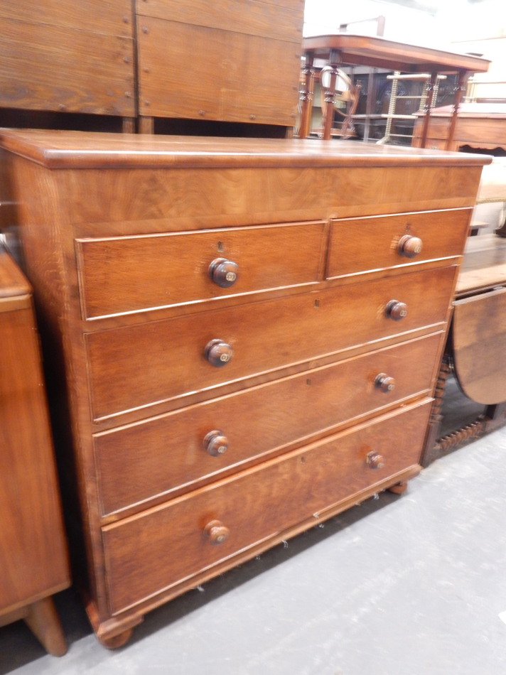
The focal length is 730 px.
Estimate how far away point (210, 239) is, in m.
1.53
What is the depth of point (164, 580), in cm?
178.1
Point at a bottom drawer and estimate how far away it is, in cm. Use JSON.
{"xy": [256, 504], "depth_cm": 189.2}
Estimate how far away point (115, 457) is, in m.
1.57
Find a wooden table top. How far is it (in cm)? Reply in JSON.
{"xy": [392, 54], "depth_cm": 263.3}
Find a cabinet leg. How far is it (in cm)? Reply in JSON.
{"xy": [47, 627], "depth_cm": 174.4}
